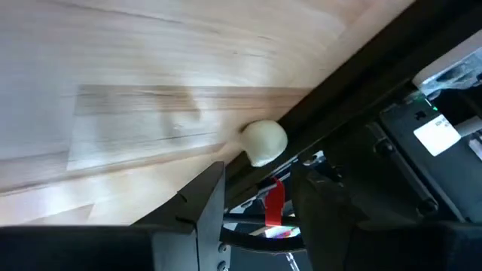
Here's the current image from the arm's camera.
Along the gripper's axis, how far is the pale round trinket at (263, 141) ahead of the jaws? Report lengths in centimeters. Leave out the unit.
1.4
